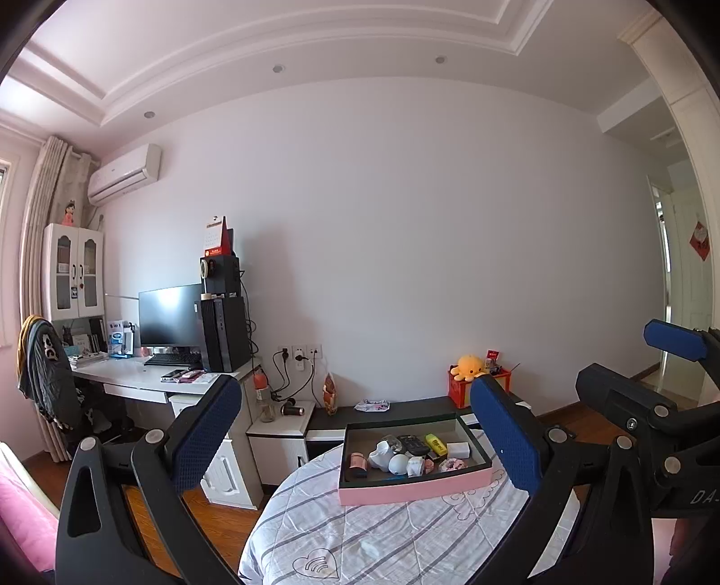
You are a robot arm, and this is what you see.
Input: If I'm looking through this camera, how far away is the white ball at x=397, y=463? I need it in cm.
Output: 45.5
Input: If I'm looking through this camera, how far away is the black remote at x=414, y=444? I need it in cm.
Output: 52.5
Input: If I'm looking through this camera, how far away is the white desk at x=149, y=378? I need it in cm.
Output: 110.4
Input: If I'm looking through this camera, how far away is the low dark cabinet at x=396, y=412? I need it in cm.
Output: 140.9
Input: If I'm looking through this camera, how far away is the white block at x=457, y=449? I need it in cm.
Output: 50.4
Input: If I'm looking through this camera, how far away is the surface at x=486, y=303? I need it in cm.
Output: 154.8
